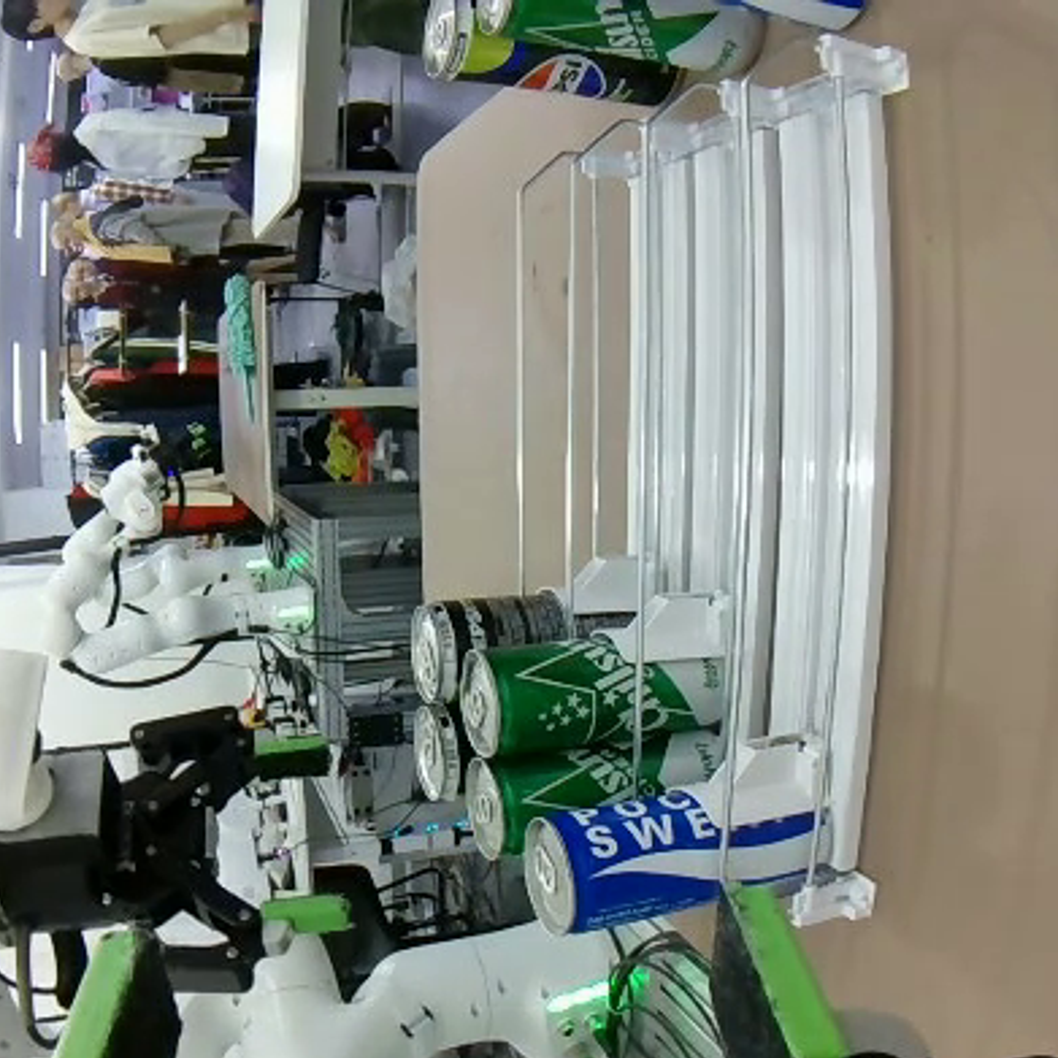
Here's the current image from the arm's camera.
4 inches wide hole, the green can at (556, 696) pass or not
Yes
Depth of the rack at (707, 385) from the viewer?
~19.3 inches
how far away is the green can at (556, 696) from the camera in this shot
~18.1 inches
What's the length of the vector from the green can at (556, 696) to the rack at (707, 385)?
~7.2 inches
